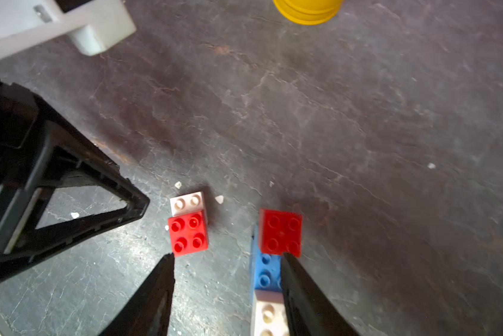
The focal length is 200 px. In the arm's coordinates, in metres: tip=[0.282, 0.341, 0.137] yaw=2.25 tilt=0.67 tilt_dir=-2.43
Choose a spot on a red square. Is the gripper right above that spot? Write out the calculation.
Red square: at (279, 224)
Going straight down, the gripper lands at: (228, 229)
Offset right in the picture ≈ 0.041 m
Offset up in the picture ≈ 0.012 m
Picture right, in the arm's axes = (cos(yaw), sin(yaw)) = (cos(2.25), sin(2.25)) = (-0.628, 0.778)
Picture up, in the arm's axes = (-sin(yaw), cos(yaw)) = (-0.778, -0.628)
Move = offset right · picture right + offset up · picture up = 0.041 · (-0.628, 0.778) + 0.012 · (-0.778, -0.628) = (-0.035, 0.024) m
Target = tip + move = (0.282, 0.341) + (-0.035, 0.024) = (0.247, 0.365) m
Distance to move = √((-0.035)² + 0.024²) = 0.042 m
Lined up (within 0.02 m)? 0.042 ≥ 0.02, so no
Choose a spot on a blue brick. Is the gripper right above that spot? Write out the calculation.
Blue brick: at (265, 264)
Going straight down, the gripper lands at: (228, 229)
Offset right in the picture ≈ 0.032 m
Offset up in the picture ≈ -0.021 m
Picture right, in the arm's axes = (cos(yaw), sin(yaw)) = (cos(2.25), sin(2.25)) = (-0.628, 0.778)
Picture up, in the arm's axes = (-sin(yaw), cos(yaw)) = (-0.778, -0.628)
Move = offset right · picture right + offset up · picture up = 0.032 · (-0.628, 0.778) + (-0.021) · (-0.778, -0.628) = (-0.004, 0.038) m
Target = tip + move = (0.282, 0.341) + (-0.004, 0.038) = (0.278, 0.379) m
Distance to move = √((-0.004)² + 0.038²) = 0.038 m
Lined up (within 0.02 m)? 0.038 ≥ 0.02, so no
